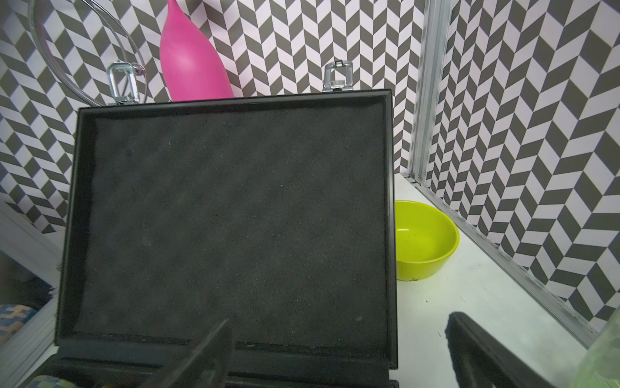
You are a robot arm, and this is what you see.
distance from fingertips to the lid located at x=231, y=204, in mm? Answer in a sentence. It's 133 millimeters.
